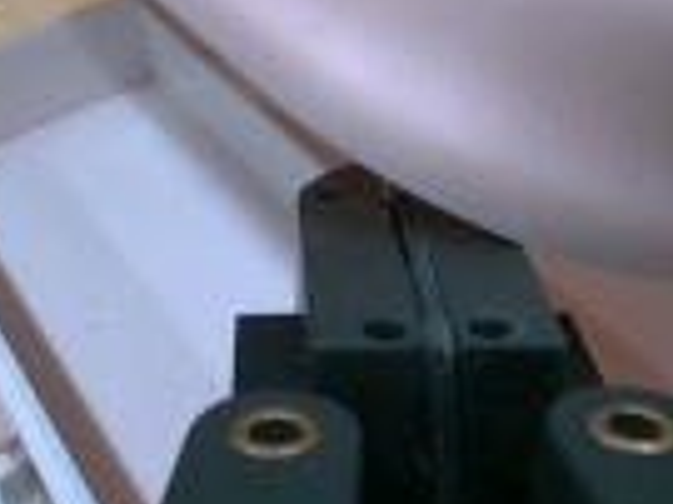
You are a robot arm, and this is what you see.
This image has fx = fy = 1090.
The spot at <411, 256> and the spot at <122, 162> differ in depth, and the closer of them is the spot at <411, 256>.
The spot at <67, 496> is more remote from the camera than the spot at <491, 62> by 0.086 m.
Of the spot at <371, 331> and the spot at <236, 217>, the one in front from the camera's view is the spot at <371, 331>.
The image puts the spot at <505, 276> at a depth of 0.086 m.
